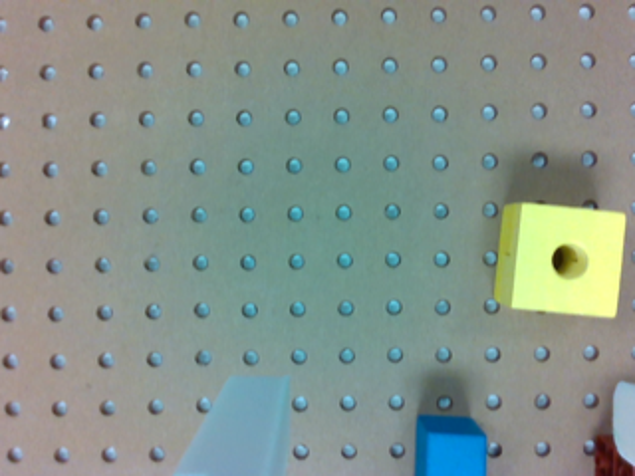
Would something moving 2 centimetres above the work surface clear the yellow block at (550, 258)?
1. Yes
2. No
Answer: 2
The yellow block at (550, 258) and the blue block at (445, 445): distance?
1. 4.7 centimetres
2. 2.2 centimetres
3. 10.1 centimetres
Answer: 3
